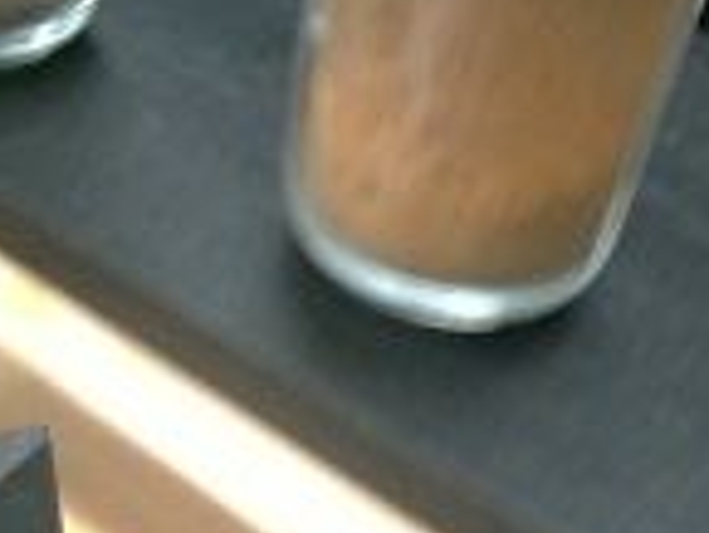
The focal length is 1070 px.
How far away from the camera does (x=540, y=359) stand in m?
0.172

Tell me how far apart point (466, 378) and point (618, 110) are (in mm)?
48

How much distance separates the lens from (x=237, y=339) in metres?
0.166

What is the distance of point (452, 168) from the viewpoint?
16.4 centimetres

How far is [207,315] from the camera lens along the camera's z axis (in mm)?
169

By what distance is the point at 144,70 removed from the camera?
22.6 centimetres

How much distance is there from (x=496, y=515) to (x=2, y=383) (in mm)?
297

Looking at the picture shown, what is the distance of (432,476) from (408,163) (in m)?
0.049

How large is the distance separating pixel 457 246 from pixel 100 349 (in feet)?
0.921

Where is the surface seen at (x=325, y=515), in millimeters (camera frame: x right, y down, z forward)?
(-10, 90, 377)

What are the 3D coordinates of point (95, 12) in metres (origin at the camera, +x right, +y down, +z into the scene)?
(-0.054, -0.054, 0.242)

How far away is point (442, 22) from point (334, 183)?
0.111 ft

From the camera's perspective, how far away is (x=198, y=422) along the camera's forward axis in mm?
403

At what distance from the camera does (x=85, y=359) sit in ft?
1.374

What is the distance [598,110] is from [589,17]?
1.6cm

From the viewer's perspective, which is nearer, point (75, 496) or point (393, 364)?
point (393, 364)

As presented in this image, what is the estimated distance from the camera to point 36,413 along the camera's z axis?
1.295ft

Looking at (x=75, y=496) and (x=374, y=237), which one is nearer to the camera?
(x=374, y=237)

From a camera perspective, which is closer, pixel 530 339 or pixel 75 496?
pixel 530 339

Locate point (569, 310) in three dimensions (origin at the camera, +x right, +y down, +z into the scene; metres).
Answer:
(0.038, 0.008, 0.184)

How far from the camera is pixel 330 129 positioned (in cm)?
17.4
